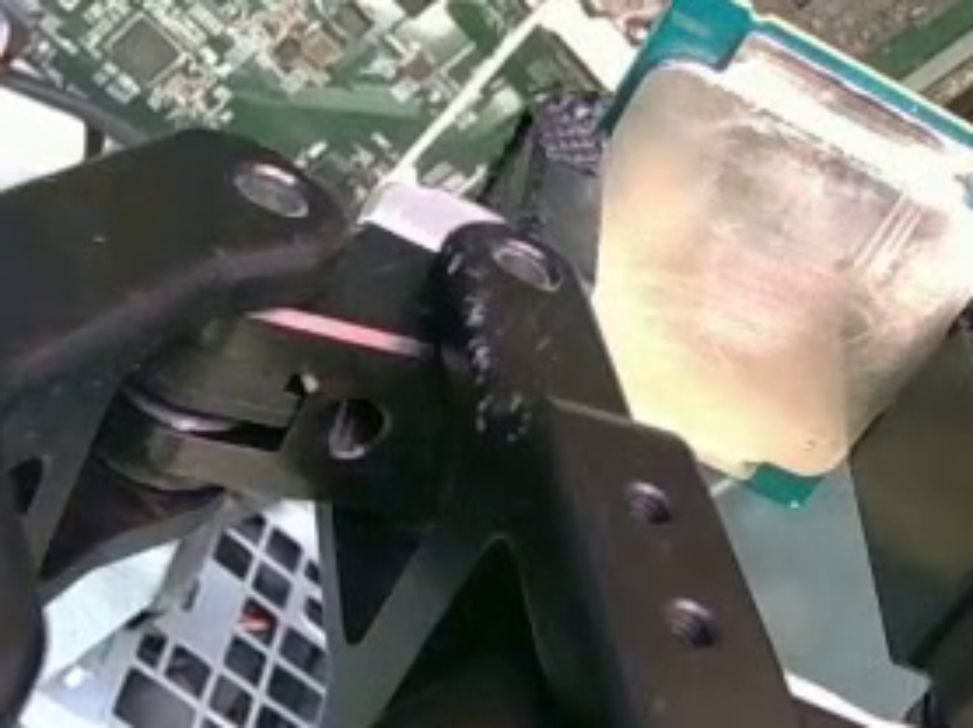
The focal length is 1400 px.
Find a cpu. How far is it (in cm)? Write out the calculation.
Position in the image: (782, 271)
Opposite edges: (599, 159), (932, 346)
Size in the image = √((932 − 599)² + (346 − 159)²) = 382 px
Physical size ≈ 4.1 cm
Distance = focal length × physical size ÷ size in the image = 1400 × 4.1 ÷ 382 = 15.0 cm
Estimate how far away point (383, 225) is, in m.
0.120
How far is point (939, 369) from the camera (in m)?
0.149
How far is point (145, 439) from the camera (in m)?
0.100
